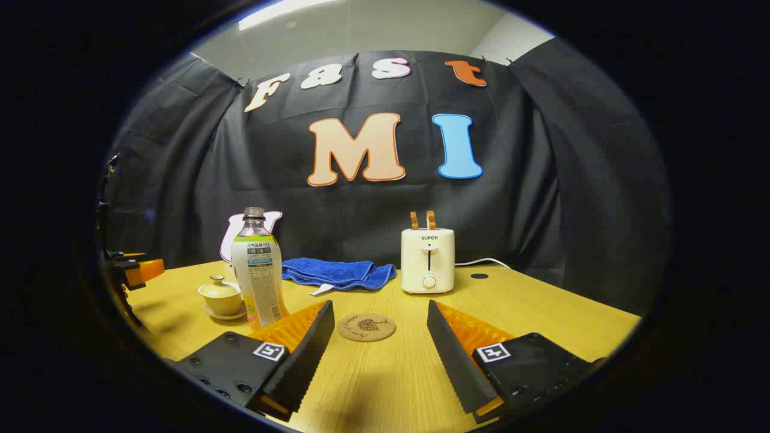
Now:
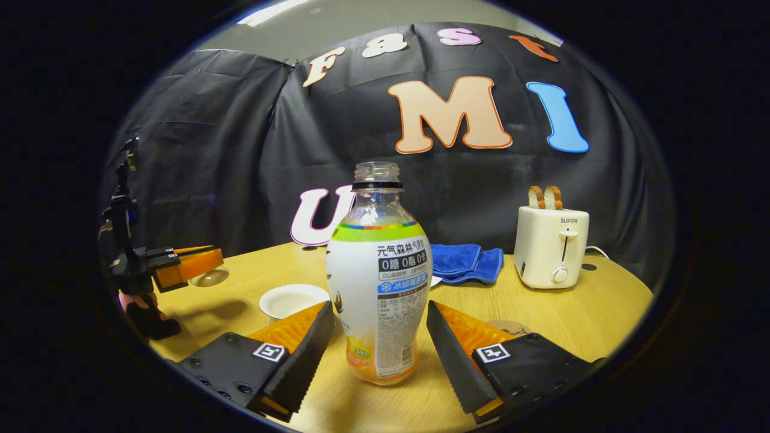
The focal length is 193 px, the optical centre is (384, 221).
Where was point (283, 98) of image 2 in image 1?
[225, 121]
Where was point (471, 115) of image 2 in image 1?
[373, 151]
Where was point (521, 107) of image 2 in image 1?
[421, 141]
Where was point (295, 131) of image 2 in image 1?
[229, 156]
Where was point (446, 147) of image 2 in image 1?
[348, 180]
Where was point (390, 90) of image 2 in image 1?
[310, 126]
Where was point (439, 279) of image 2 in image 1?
[331, 286]
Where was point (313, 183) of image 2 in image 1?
[239, 207]
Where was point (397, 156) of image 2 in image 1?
[309, 188]
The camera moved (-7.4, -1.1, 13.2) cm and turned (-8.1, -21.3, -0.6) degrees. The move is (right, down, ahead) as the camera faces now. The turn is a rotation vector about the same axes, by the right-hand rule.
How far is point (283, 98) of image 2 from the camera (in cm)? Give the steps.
Match in image 1: (225, 121)
Lens distortion: too large to triangulate
Depth ≈ 81.6 cm
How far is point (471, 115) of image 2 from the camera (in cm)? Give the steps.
Match in image 1: (373, 151)
Lens distortion: too large to triangulate
Depth ≈ 49.6 cm
